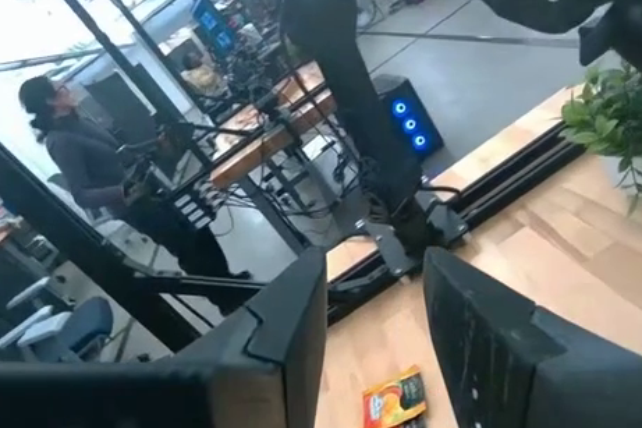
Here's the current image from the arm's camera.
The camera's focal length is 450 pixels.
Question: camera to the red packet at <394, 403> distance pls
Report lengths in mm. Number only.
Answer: 493

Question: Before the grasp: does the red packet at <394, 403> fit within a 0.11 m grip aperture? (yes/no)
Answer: yes

